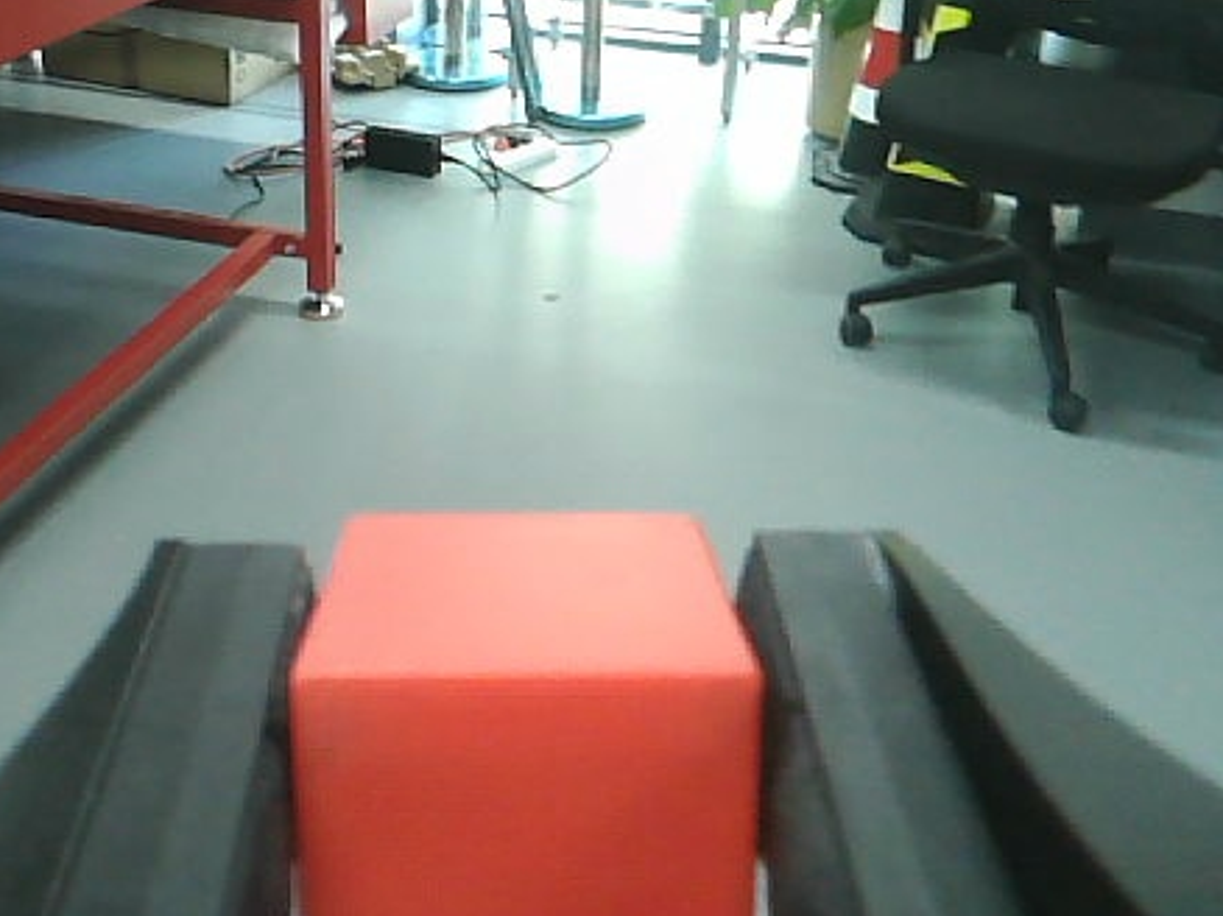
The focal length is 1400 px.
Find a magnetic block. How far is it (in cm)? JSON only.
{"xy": [526, 688], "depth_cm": 9.0}
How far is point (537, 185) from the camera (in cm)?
300.5
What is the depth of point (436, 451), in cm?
201.0
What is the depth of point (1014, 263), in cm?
229.9
